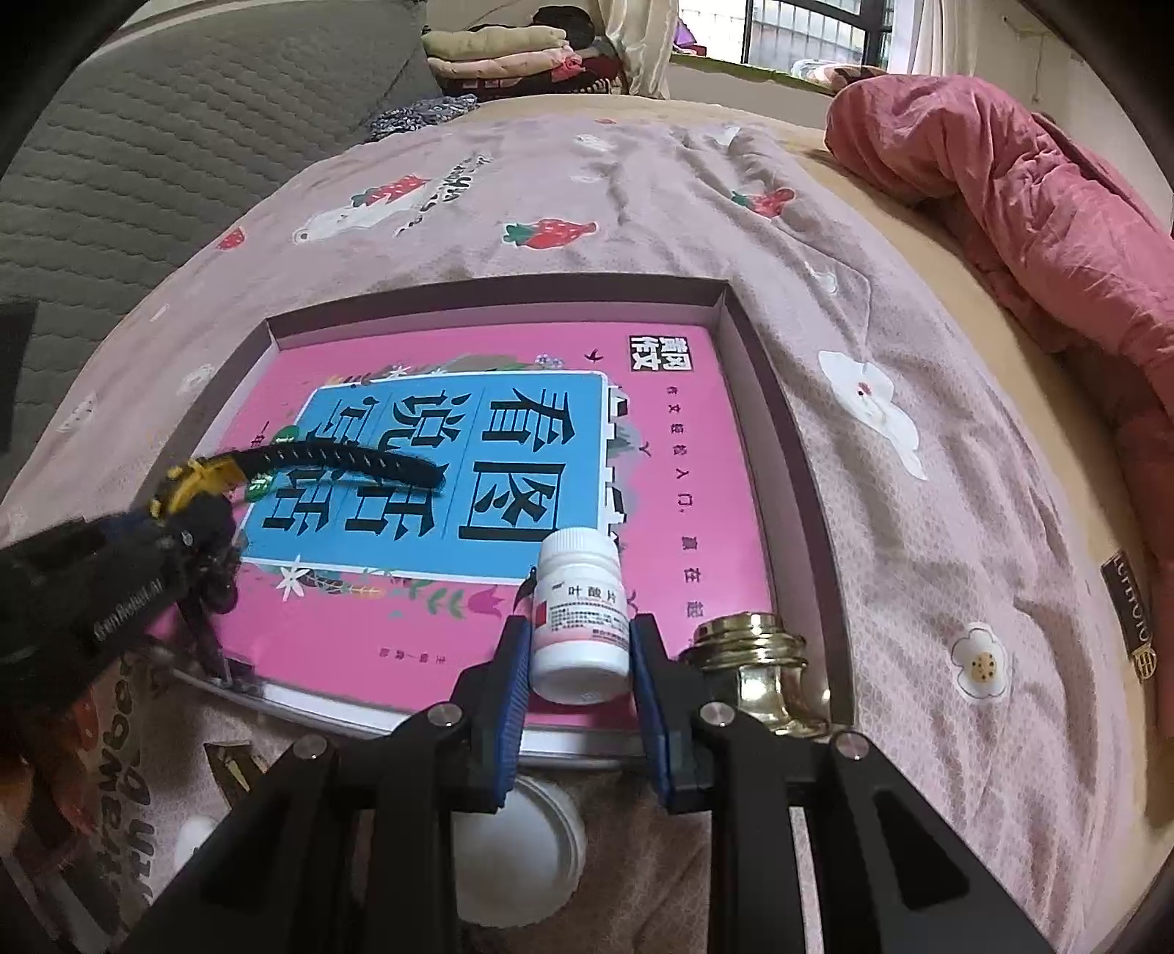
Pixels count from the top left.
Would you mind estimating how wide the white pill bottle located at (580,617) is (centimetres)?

2.5 centimetres

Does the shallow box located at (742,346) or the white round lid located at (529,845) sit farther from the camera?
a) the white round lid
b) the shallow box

b

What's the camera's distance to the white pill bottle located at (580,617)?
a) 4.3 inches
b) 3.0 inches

a

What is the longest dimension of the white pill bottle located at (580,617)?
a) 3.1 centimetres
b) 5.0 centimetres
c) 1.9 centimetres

b

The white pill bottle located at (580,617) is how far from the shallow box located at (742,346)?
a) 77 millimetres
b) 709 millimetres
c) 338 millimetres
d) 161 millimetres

d

